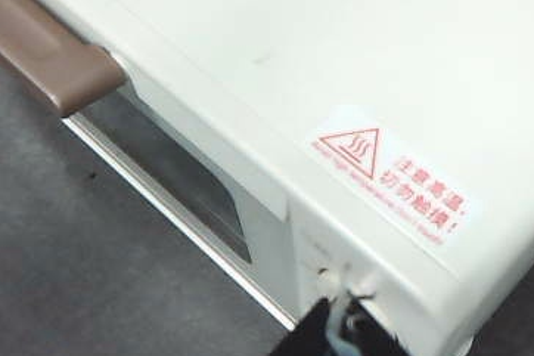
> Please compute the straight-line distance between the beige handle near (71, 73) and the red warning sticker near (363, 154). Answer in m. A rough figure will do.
0.10 metres
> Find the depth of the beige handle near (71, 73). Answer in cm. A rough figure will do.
22 centimetres
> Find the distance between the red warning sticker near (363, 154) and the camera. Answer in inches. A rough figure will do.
8 inches
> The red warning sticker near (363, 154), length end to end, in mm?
51 millimetres
